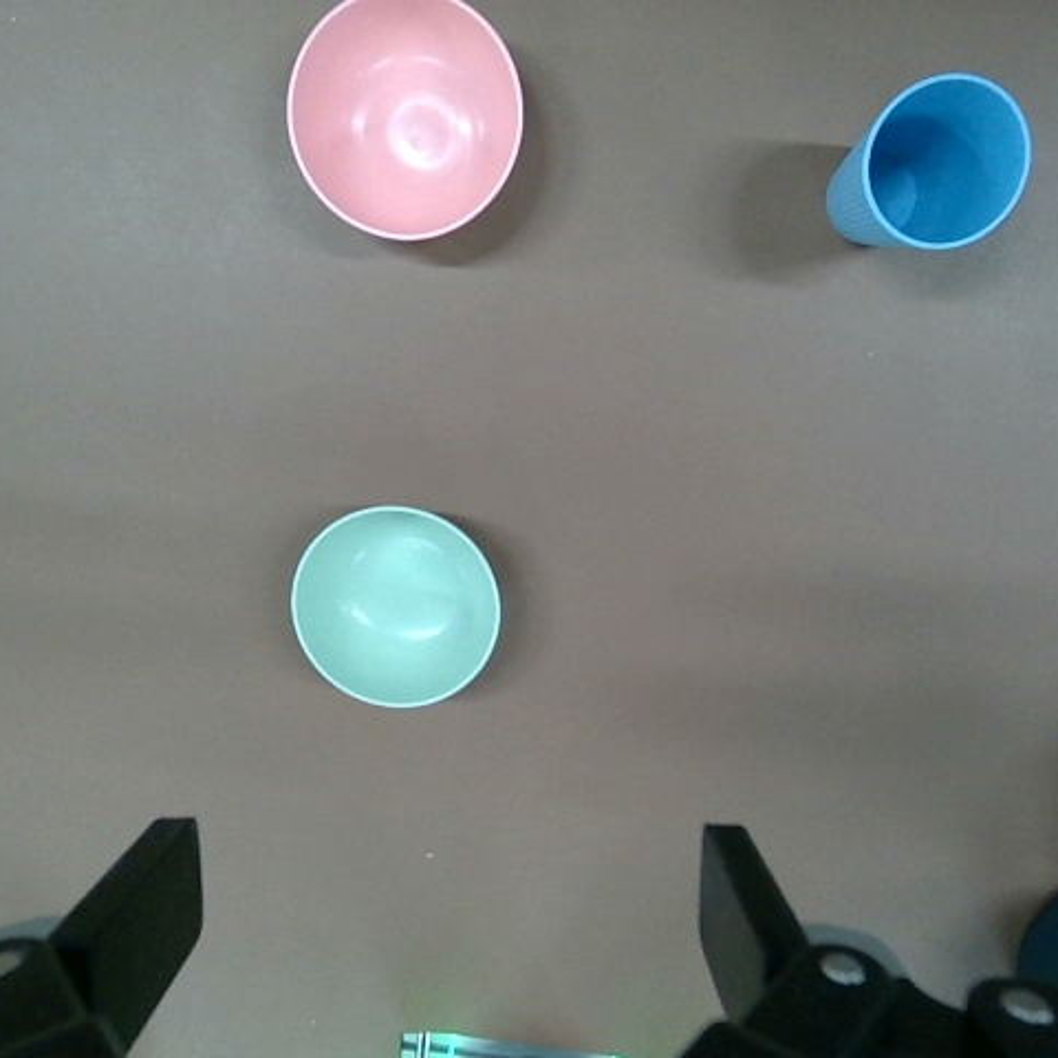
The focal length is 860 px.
<question>The green bowl: how wide? A rough figure will do. Spell it out.</question>
<answer>One hundred thirty-seven millimetres</answer>
<question>What's the z-distance of the green bowl from the camera? A rough figure will do. Spell it out.</question>
<answer>Five hundred ninety-three millimetres</answer>
